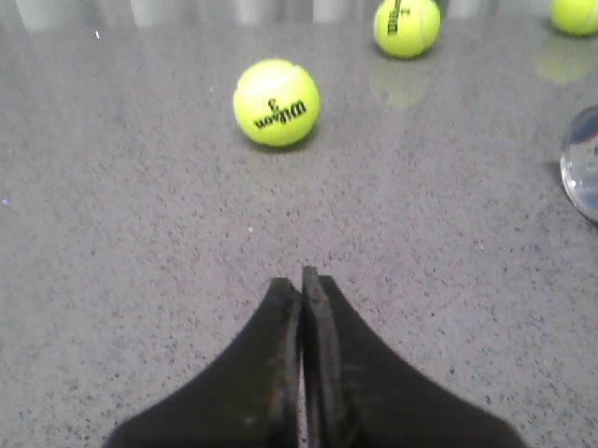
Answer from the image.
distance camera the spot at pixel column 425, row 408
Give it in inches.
I'd estimate 2.5 in.

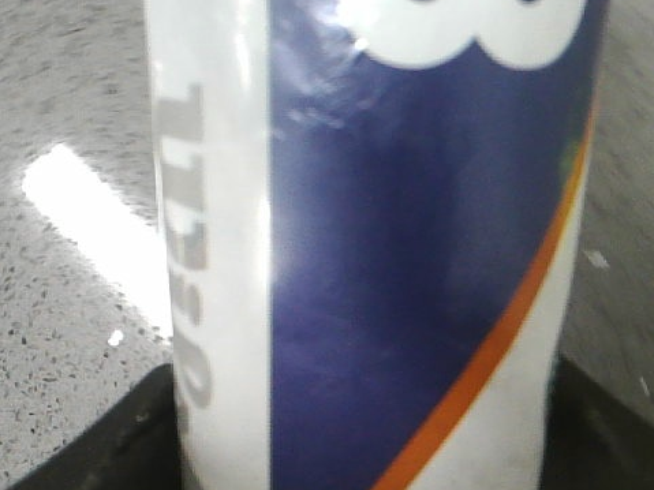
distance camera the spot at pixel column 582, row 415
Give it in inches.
I'd estimate 3.6 in.

